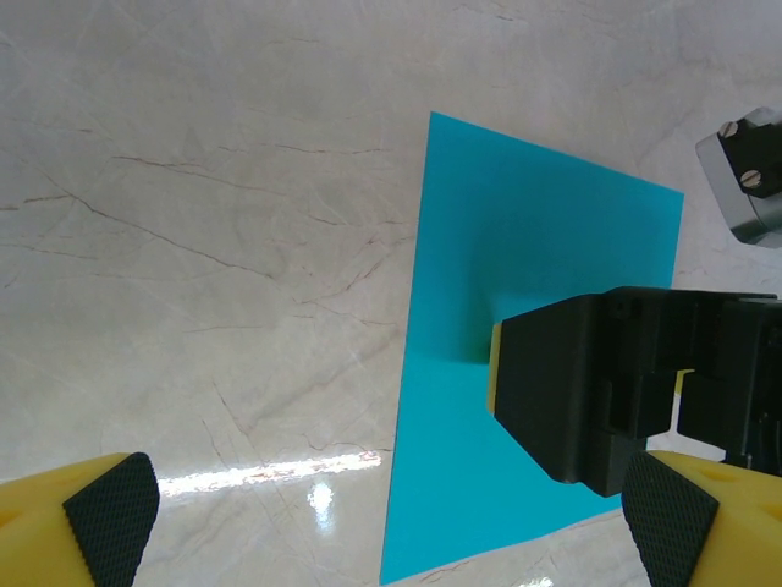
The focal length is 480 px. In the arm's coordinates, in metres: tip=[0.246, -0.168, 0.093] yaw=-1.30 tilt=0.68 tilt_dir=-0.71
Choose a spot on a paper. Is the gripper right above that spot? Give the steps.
Paper: at (528, 226)
Where the gripper would land: (255, 384)
Error right in the picture ≈ 0.126 m
Error up in the picture ≈ 0.053 m
Picture right, in the arm's axes = (cos(yaw), sin(yaw)) = (cos(-1.30), sin(-1.30)) = (0.267, -0.964)
Picture up, in the arm's axes = (-sin(yaw), cos(yaw)) = (0.964, 0.267)
Move = error right × picture right + error up × picture up = 0.126 × (0.267, -0.964) + 0.053 × (0.964, 0.267) = (0.085, -0.107) m
Target = tip + move = (0.246, -0.168) + (0.085, -0.107) = (0.331, -0.275) m
Length of the move = √(0.085² + (-0.107)²) = 0.137 m
Lined up (within 0.02 m)? 0.137 ≥ 0.02, so no
